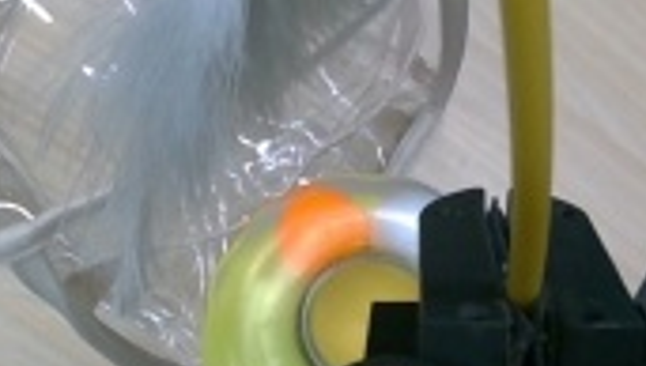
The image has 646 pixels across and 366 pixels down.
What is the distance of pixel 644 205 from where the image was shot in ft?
1.533

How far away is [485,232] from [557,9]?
1.352 feet

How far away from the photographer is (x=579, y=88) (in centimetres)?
47.8

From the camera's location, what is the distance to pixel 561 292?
0.275ft

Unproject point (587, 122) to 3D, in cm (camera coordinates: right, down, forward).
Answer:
(15.7, -3.6, 47.4)

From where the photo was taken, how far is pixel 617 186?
46.8 centimetres

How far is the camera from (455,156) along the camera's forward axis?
460 millimetres

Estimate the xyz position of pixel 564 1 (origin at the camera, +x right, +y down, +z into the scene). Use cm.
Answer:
(14.7, -11.1, 48.9)

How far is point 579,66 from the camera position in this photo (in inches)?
18.93

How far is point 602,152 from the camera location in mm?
471

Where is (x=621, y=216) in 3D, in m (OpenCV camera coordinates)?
(0.175, 0.020, 0.465)

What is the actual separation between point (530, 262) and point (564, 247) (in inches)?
0.40

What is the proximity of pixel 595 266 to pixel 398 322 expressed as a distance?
24mm

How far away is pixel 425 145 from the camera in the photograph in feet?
1.504

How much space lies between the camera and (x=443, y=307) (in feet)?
0.275
